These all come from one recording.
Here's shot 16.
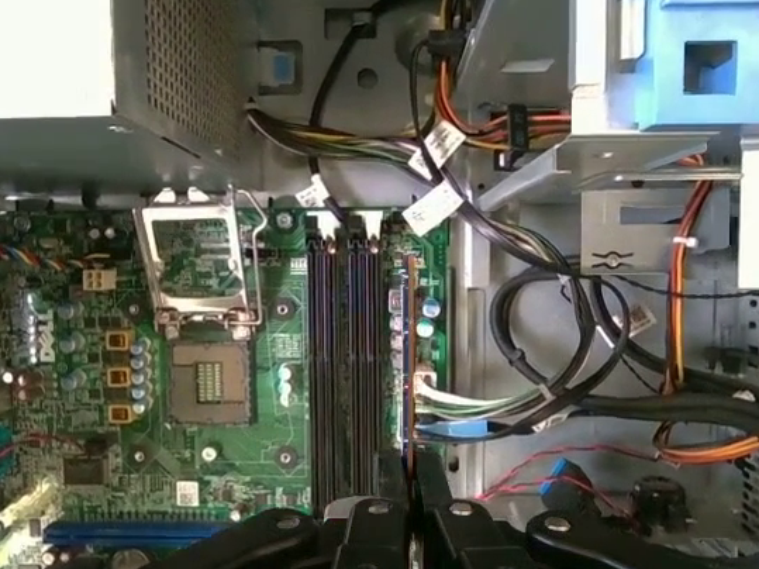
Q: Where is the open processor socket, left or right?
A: left
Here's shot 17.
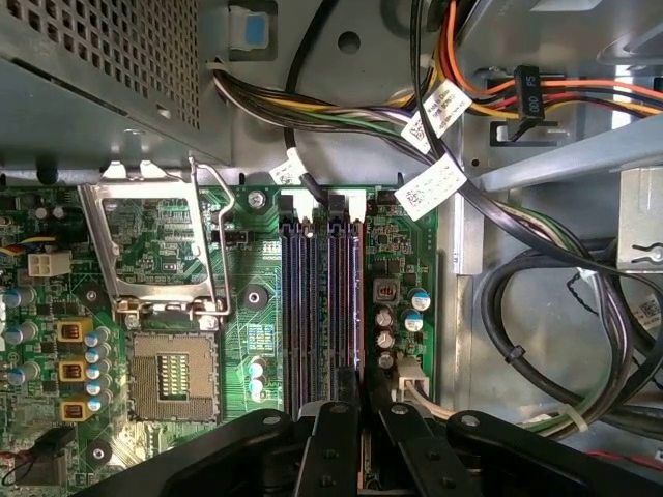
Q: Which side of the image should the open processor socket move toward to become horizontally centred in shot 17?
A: right
